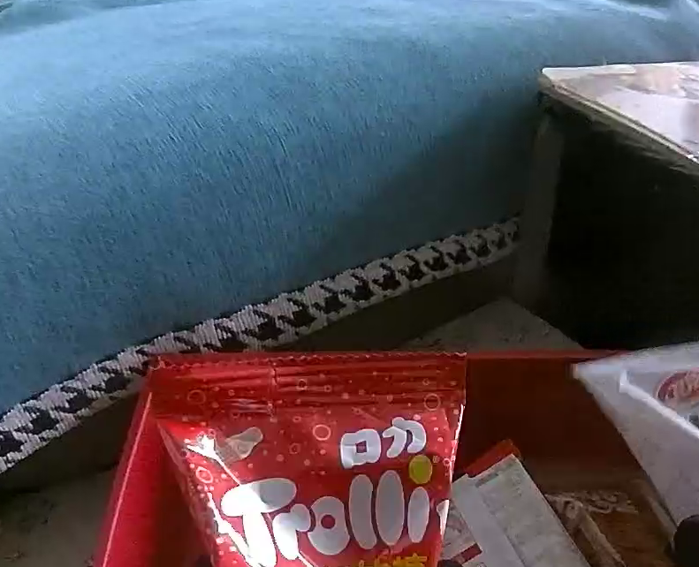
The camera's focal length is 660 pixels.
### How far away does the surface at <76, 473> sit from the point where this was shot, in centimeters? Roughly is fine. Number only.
29

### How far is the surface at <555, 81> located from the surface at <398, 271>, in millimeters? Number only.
125

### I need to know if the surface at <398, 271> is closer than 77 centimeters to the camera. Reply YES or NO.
YES

